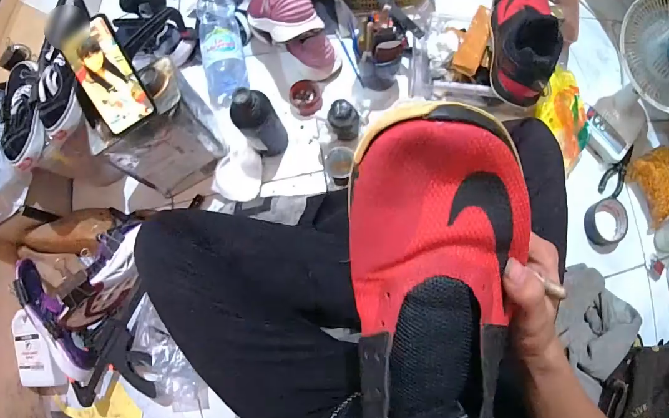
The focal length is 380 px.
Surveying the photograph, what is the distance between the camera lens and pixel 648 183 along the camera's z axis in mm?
551

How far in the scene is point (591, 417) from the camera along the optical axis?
0.899ft

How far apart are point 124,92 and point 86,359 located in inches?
18.70

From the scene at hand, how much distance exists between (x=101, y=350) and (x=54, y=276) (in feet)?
0.70

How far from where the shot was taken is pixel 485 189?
0.18 meters

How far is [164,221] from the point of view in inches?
19.20

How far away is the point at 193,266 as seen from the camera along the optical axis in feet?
1.54

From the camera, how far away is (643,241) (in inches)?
22.91

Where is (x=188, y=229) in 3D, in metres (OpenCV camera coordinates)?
(-0.195, 0.026, 0.483)

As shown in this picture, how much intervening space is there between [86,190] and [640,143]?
3.901 feet

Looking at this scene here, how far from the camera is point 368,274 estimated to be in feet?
0.69

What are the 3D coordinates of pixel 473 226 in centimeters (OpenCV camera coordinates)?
(7.2, 0.9, 18.9)

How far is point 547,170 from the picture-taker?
0.41 meters

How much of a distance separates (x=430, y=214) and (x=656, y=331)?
0.72 metres

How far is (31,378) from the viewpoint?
0.55 metres

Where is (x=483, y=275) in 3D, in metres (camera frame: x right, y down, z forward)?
(0.082, 0.037, 0.198)
